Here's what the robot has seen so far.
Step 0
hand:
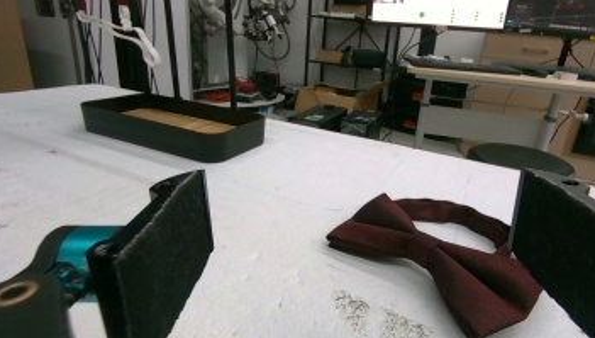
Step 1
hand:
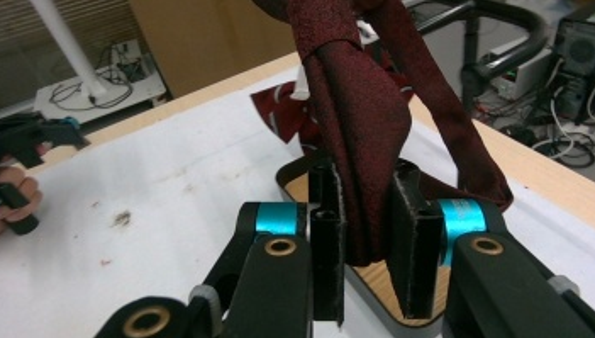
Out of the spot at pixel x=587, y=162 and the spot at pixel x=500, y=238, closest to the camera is the spot at pixel x=500, y=238.
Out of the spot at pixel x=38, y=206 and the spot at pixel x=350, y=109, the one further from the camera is the spot at pixel x=38, y=206.
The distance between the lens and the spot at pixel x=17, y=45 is 7 ft.
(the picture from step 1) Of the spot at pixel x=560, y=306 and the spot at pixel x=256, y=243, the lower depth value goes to the spot at pixel x=560, y=306.
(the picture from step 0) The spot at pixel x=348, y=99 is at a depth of 8 ft.
